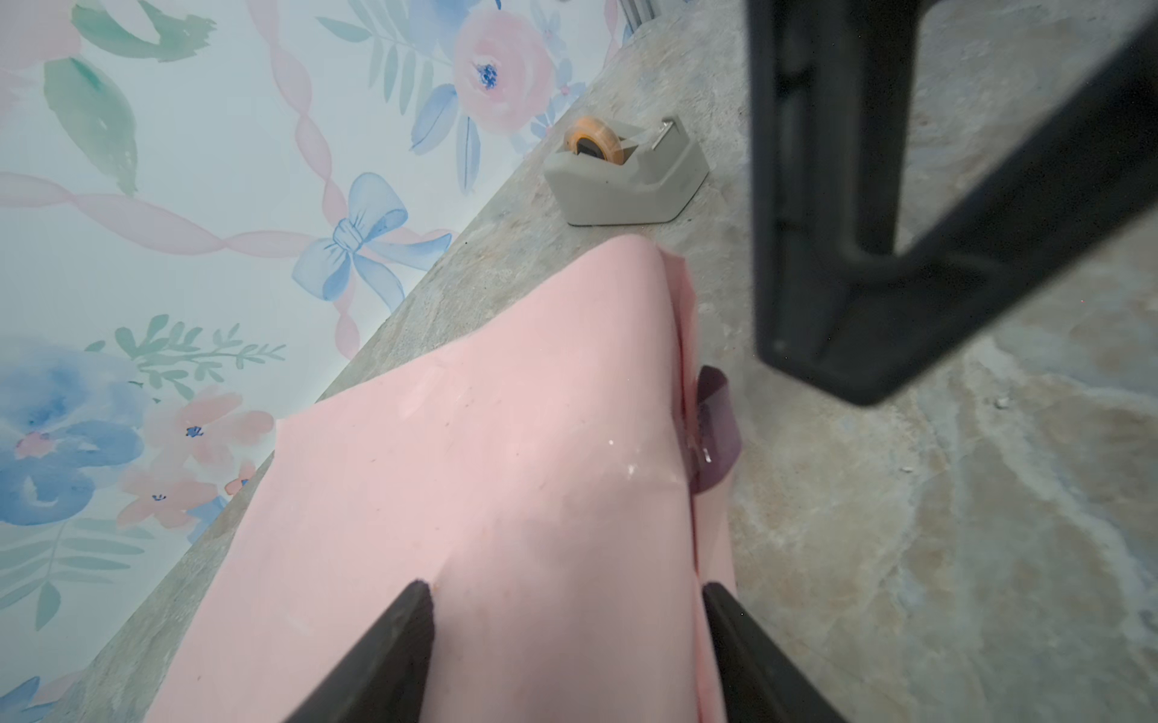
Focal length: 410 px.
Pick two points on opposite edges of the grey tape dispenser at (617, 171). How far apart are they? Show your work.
Real size ~ 12.2 cm
Opposite edges: (543, 171), (708, 171)
Apparent size = 708 - 543 = 165 px
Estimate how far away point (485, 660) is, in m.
0.082
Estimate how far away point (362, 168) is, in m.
0.450
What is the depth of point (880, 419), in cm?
14.1
